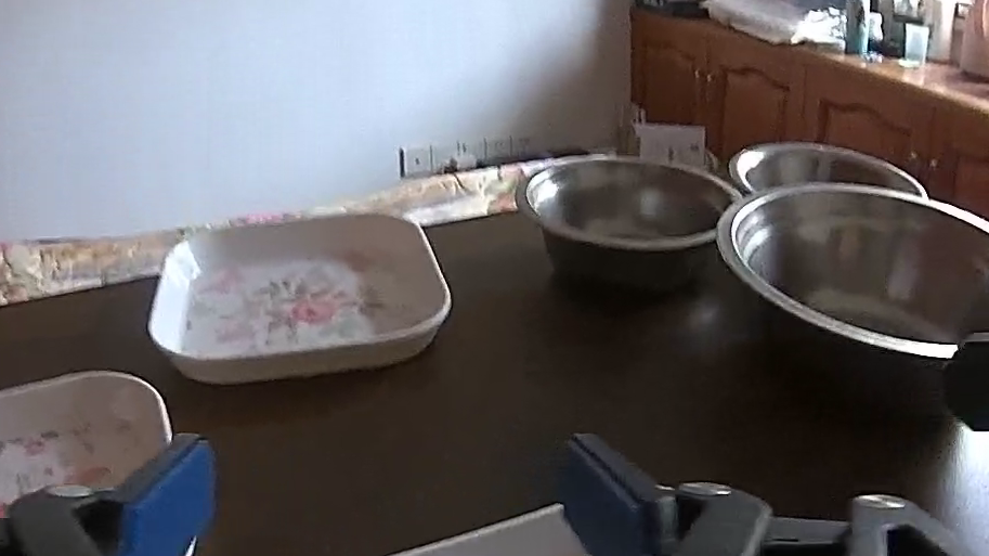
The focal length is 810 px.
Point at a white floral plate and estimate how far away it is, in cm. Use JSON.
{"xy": [303, 297], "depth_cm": 42.2}
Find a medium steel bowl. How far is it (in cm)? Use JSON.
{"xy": [628, 248], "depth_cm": 37.6}
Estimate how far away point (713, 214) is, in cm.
43.1
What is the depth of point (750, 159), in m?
0.482
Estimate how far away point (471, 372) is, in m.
0.353
